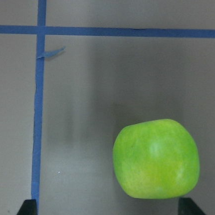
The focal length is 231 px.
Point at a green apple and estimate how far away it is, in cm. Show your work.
Location: (157, 158)
Edge pixels: (113, 166), (198, 154)
Apparent size = sqrt((198 - 113)^2 + (166 - 154)^2) = 86 px
Physical size ≈ 7.8 cm
Distance = focal length * physical size / apparent size = 231 * 7.8 / 86 = 21.0 cm
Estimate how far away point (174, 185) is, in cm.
19.7
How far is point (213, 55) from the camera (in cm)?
26.9
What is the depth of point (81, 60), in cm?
27.1
